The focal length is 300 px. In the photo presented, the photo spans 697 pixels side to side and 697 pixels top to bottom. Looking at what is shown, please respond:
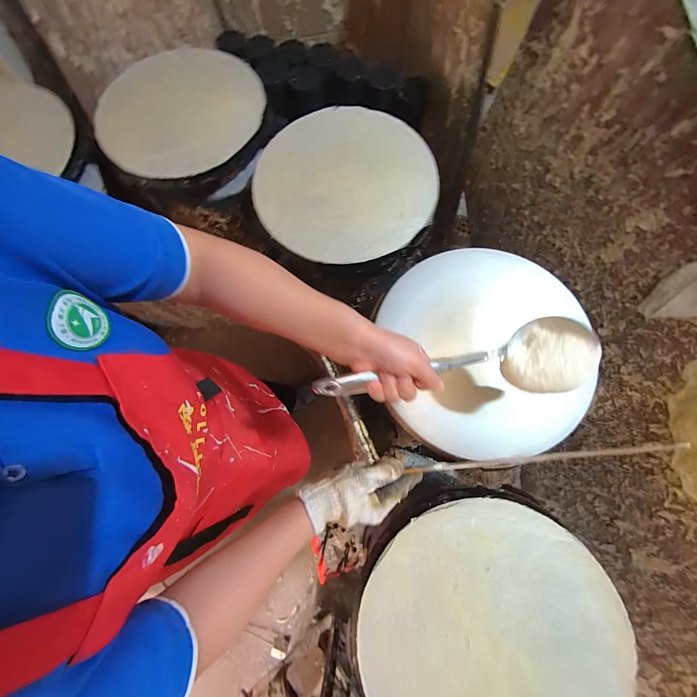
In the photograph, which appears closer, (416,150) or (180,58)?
(416,150)

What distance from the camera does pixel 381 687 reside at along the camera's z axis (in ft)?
1.439

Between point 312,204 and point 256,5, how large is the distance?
3.442ft

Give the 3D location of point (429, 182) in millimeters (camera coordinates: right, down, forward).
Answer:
(162, -334, 598)

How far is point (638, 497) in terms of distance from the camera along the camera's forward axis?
1.962 feet

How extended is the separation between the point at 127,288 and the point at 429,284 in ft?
1.500

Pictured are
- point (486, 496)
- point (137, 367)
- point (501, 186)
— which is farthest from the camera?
point (501, 186)

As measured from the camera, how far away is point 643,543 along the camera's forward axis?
58.9 cm

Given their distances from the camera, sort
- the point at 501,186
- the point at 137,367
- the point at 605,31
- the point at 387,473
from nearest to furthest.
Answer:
the point at 137,367 → the point at 387,473 → the point at 605,31 → the point at 501,186

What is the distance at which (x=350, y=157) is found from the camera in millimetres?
644

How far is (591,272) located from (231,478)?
89.5 cm

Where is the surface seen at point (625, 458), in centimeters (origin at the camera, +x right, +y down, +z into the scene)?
(57.7, 22.9, 62.0)

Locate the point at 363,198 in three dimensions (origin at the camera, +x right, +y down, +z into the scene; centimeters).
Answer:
(3.1, -30.9, 61.3)

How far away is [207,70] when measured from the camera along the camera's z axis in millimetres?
710

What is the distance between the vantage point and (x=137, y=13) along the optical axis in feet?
3.292

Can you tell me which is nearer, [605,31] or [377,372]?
[377,372]

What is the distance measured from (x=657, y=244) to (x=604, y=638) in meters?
0.671

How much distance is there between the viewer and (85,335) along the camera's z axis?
0.228 m

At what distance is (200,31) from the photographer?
1017 millimetres

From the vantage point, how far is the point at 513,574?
0.449 metres

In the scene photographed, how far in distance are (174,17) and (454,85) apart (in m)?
0.963

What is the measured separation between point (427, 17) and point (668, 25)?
79.3 centimetres

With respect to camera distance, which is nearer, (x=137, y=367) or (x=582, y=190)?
(x=137, y=367)
